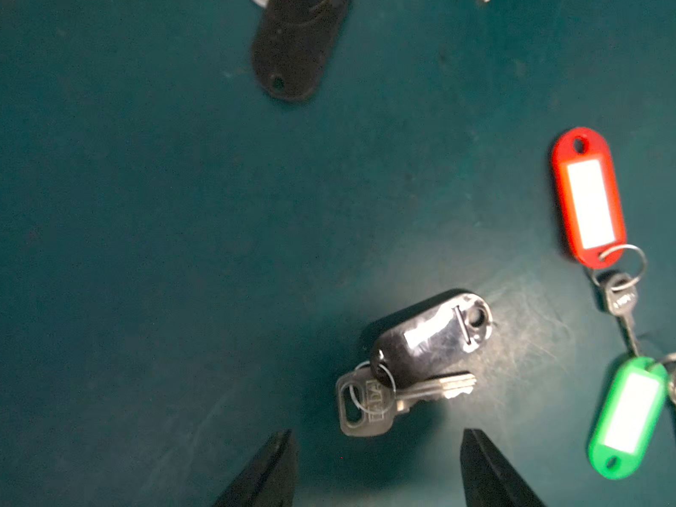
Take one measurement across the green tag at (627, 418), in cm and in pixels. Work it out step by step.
Actual span ≈ 4.8 cm
Edges: (606, 477), (650, 358)
Span in pixels = √((650 - 606)² + (477 - 358)²) = 127 px
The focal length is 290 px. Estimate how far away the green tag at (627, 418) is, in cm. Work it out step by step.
Depth = focal length · actual span / span in pixels = 290 · 4.8 / 127 = 11.0 cm
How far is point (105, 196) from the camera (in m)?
0.094
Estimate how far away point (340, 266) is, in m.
0.102
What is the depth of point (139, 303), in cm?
9.8
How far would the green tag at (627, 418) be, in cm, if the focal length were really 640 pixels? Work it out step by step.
Depth = focal length · actual span / span in pixels = 640 · 4.8 / 127 = 24.2 cm
